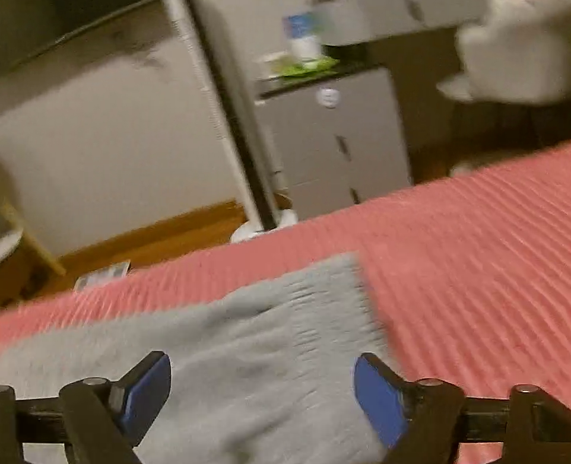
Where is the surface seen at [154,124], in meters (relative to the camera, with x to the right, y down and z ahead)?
(-0.589, -0.492, 1.920)

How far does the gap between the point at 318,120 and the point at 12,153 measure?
4.955 feet

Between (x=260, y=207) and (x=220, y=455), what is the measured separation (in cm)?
162.4

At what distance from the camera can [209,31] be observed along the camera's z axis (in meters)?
1.574

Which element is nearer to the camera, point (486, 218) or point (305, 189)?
point (486, 218)

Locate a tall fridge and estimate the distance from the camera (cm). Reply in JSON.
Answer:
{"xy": [213, 104], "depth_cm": 163.4}

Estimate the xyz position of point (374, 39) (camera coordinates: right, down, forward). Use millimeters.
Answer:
(305, -655, 1393)

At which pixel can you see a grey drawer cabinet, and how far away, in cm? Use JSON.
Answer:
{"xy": [338, 139], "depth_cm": 146.0}

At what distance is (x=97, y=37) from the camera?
174.0 centimetres

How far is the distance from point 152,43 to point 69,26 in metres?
0.390

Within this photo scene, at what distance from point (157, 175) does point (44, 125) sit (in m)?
0.615

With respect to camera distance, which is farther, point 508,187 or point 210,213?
point 210,213

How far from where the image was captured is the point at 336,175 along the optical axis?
4.928 feet

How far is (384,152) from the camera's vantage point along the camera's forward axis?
4.879 feet

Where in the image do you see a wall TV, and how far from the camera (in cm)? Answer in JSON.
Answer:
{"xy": [59, 9], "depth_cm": 161.4}

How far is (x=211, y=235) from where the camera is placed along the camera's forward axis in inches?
79.44

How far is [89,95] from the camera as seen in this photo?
1.834 metres

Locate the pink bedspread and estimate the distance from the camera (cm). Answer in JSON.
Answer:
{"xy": [552, 270], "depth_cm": 35.8}

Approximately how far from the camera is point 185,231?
2.089 meters

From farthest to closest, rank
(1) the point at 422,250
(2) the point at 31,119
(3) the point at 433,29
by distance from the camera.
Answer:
(2) the point at 31,119 → (3) the point at 433,29 → (1) the point at 422,250

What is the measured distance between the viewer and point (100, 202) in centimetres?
201.8
